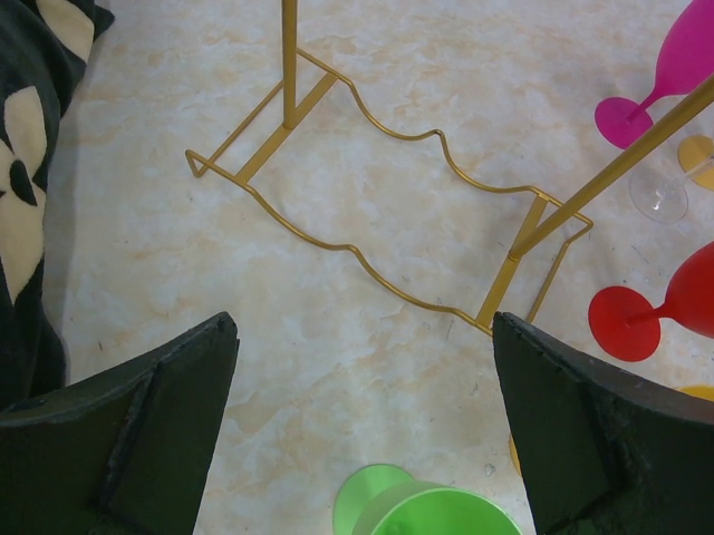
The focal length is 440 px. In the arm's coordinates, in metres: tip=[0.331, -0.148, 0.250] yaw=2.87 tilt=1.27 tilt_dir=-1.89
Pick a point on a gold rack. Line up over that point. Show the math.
Gold rack: at (677, 117)
Spot straight below the gripper: (331, 399)
Error right in the picture ~ 0.157 m
Error up in the picture ~ 0.112 m
Picture right, in the arm's axes = (cos(yaw), sin(yaw)) = (cos(2.87), sin(2.87)) = (-0.963, 0.268)
Picture up, in the arm's axes = (-sin(yaw), cos(yaw)) = (-0.268, -0.963)
Move = error right * picture right + error up * picture up = 0.157 * (-0.963, 0.268) + 0.112 * (-0.268, -0.963) = (-0.181, -0.066) m
Goal = tip + move = (0.331, -0.148) + (-0.181, -0.066) = (0.150, -0.214) m
Length of the move = sqrt((-0.181)**2 + (-0.066)**2) = 0.193 m
Lined up before moving (within 0.02 m)? 0.193 >= 0.02, so no
